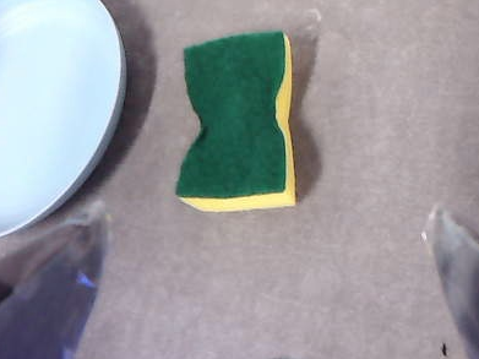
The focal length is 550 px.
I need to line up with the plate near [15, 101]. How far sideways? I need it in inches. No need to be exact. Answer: left 8
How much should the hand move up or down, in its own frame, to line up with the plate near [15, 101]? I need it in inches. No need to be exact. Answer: down 3
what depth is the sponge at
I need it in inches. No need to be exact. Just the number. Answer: 12
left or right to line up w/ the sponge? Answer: left
